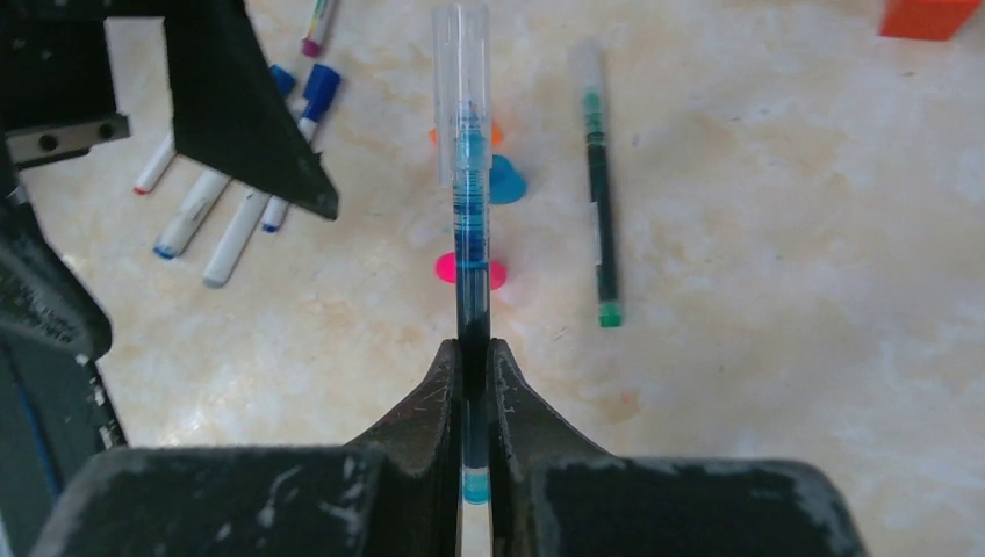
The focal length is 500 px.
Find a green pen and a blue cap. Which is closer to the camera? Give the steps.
Green pen: at (586, 51), depth ~ 25.4 cm
Blue cap: at (323, 80), depth ~ 29.3 cm
Depths: 25.4 < 29.3
Closer to the camera: green pen
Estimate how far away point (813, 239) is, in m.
0.212
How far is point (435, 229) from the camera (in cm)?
27.1
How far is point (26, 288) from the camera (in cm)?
10.7
